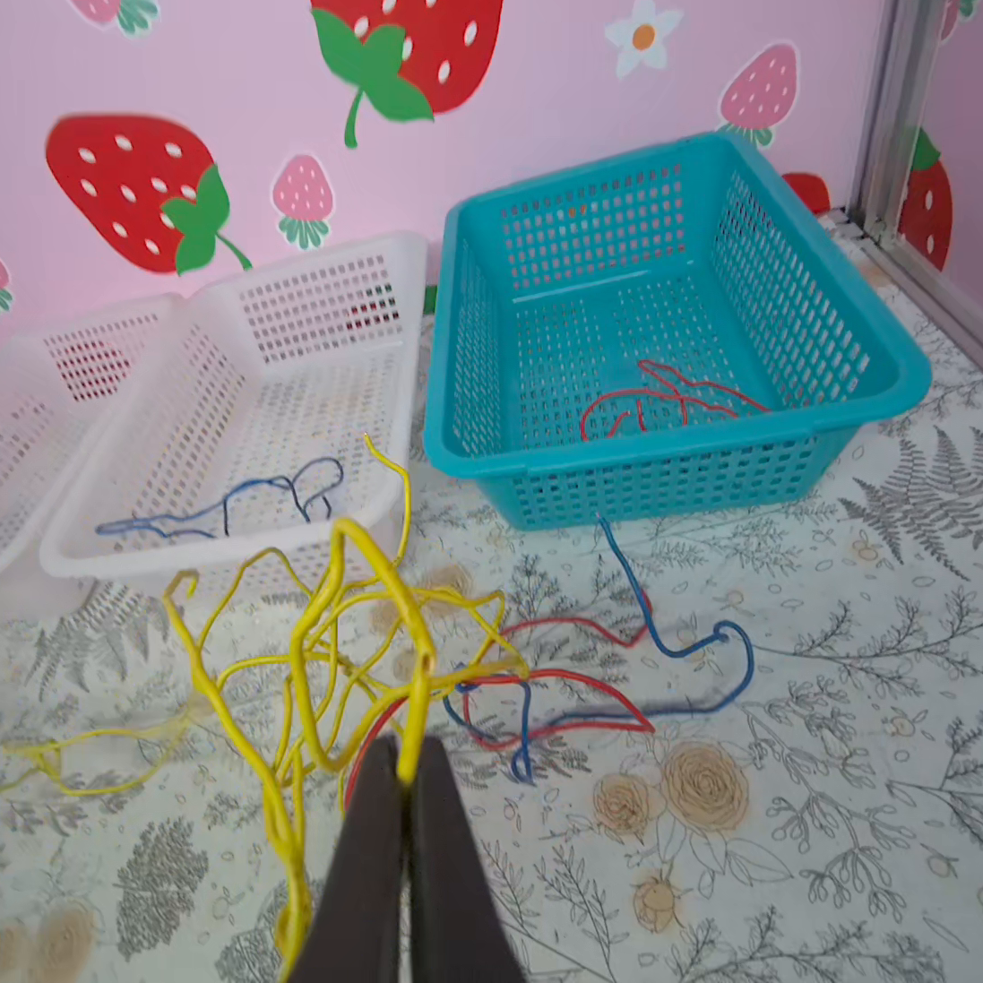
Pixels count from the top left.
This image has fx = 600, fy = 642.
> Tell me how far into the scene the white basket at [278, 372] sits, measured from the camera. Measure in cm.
66.3 cm
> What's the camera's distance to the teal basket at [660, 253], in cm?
58.2 cm
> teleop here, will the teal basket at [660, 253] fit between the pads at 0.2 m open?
No
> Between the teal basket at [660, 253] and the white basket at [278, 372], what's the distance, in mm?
408 mm
